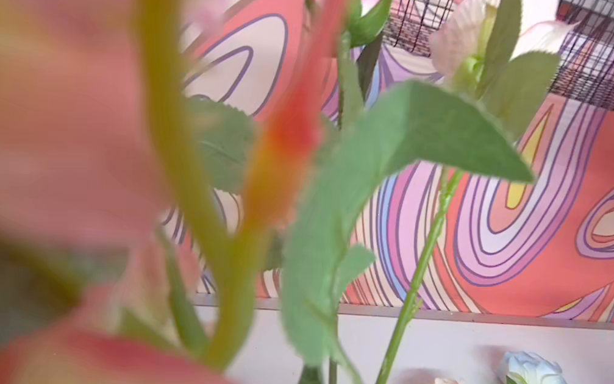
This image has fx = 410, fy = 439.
what depth is the point at 422,213 at Answer: 0.566 m
what depth is the point at 263,37 at Answer: 0.451 m
what depth is the point at 583,274 at Answer: 0.638 m
what depth is the point at 518,85 at Answer: 0.159 m
what depth is the point at 469,345 at Answer: 0.572 m
what depth is the point at 221,77 at Answer: 0.469 m
I'd like the distance from the camera to the point at 536,203. Answer: 0.571 m
How much is the distance from the point at 518,85 to the point at 263,37? Answer: 0.340 m
